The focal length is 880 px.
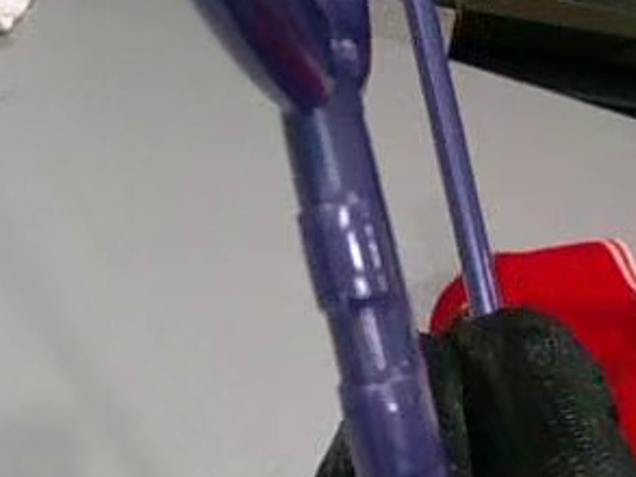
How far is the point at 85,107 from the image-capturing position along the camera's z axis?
44.3cm

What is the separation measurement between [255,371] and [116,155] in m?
0.160

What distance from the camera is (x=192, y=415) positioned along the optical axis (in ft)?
0.844

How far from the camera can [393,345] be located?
0.176ft

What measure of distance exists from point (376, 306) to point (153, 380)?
225mm

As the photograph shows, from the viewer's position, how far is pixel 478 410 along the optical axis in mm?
76

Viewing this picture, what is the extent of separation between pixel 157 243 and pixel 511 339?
10.49 inches

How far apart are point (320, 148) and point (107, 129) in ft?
1.265

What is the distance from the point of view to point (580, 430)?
0.224ft

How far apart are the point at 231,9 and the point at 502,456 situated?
0.133 ft

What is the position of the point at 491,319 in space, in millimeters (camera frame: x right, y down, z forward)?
(18, 8, 89)

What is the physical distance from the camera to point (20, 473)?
0.748ft

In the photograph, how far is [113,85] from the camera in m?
0.475

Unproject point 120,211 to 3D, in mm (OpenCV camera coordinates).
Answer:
(-79, -11, 357)

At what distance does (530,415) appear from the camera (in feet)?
0.232

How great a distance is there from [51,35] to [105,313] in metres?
0.285

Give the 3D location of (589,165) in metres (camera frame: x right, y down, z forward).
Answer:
(0.155, -0.042, 0.493)

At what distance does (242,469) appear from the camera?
0.241 meters
